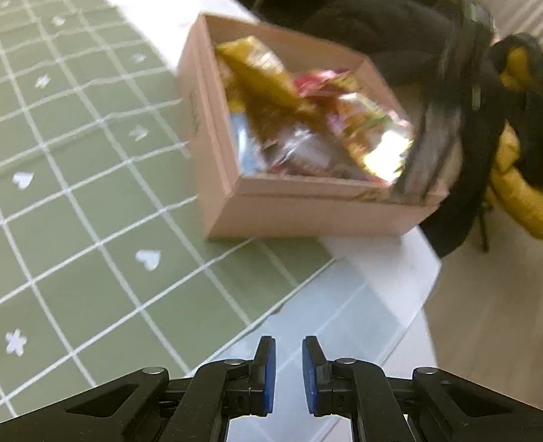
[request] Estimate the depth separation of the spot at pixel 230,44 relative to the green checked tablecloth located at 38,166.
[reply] roughly 4.6 cm
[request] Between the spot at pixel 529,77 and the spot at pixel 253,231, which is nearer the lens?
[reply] the spot at pixel 253,231
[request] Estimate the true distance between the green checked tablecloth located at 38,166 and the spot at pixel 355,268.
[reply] roughly 25.6 cm
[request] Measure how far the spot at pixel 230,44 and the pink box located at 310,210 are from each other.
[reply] roughly 14.6 cm
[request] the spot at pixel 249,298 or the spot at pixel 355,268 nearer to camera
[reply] the spot at pixel 249,298
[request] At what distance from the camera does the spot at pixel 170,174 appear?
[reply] roughly 26.6 cm
